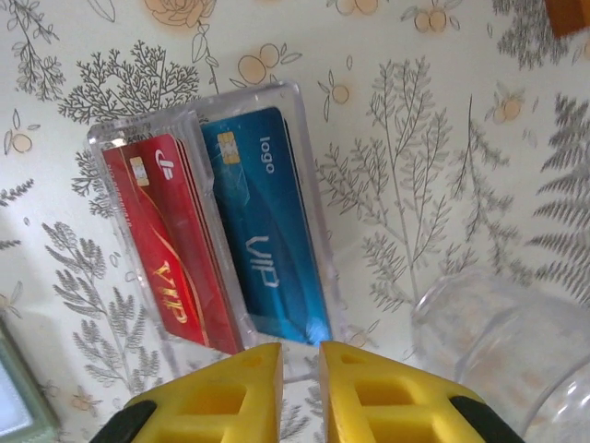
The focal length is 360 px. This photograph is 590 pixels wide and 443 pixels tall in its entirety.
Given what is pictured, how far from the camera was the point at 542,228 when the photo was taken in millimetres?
209

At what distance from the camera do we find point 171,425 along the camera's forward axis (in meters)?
0.057

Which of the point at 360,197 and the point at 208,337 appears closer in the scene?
the point at 208,337

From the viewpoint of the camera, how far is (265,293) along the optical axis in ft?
0.460

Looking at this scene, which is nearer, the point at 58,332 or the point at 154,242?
the point at 154,242

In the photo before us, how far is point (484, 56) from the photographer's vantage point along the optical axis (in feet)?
0.585

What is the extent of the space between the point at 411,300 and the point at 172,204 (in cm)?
14.2

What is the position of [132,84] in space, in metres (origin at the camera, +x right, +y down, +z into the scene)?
(-0.071, -0.058, 0.152)

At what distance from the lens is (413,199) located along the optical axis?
0.621 feet

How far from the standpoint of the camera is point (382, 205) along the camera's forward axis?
187mm

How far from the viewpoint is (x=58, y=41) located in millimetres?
144

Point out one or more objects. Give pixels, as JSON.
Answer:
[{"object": "clear cup", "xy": [507, 341]}]

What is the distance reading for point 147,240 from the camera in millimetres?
146

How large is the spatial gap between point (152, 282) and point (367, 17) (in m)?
0.153

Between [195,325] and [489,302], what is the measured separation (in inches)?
5.21

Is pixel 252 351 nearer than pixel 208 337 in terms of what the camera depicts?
Yes

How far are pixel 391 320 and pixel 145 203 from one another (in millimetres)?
144

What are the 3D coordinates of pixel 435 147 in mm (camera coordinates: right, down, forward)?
(71, -38, 185)
